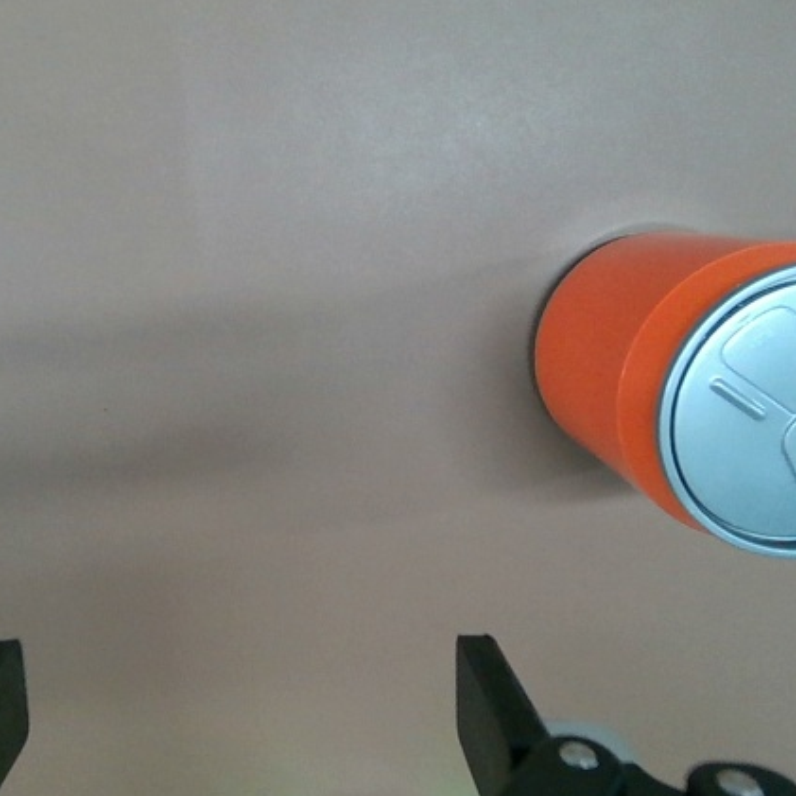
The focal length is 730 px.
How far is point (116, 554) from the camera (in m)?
0.64
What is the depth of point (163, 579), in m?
0.65
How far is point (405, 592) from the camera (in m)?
0.64
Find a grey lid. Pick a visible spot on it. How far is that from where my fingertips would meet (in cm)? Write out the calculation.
Where the fingertips would meet: at (242, 647), depth ≈ 16.4 cm
Grey lid: at (774, 411), depth ≈ 39.1 cm
Forward = object depth - fingertip depth = 39.1 - 16.4 = 22.7 cm
Right of the fingertips ≈ 27.2 cm
Down from the fingertips ≈ -4.4 cm
Total distance = √(forward² + right² + down²) = √(22.7² + 27.2² + (-4.4)²) = 35.7 cm
